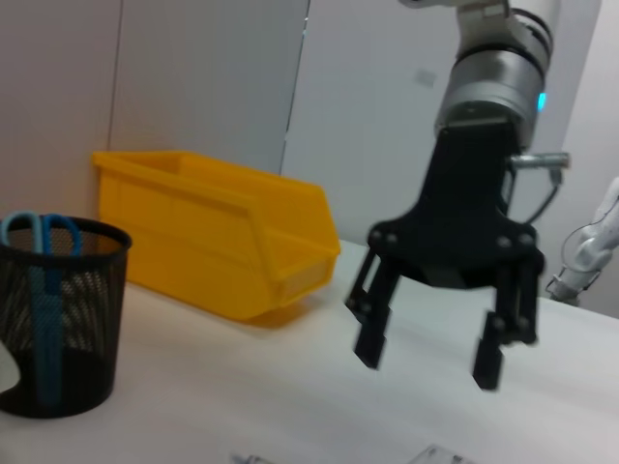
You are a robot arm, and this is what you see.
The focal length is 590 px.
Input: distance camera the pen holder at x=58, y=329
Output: 341 millimetres
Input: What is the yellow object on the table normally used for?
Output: It is normally used for storing and sorting small parts or other items.
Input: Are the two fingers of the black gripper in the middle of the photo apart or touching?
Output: Apart, with the gripper open
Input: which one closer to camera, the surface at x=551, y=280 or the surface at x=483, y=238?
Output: the surface at x=483, y=238
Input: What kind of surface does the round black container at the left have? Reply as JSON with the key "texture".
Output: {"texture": "mesh"}
